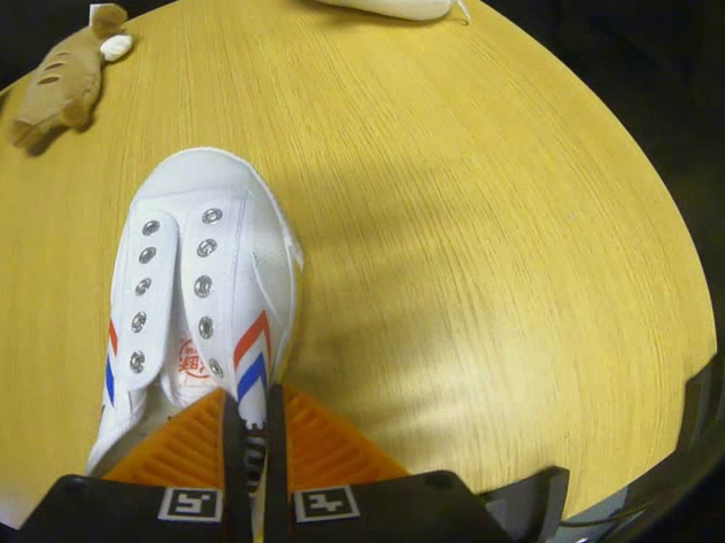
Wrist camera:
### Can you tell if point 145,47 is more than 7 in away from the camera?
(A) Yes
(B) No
(A)

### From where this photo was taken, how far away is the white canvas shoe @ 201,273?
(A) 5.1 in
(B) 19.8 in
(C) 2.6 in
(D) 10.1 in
(A)

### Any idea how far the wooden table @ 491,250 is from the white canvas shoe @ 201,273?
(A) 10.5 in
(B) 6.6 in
(B)

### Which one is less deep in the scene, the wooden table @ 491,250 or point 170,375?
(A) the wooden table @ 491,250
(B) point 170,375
(B)

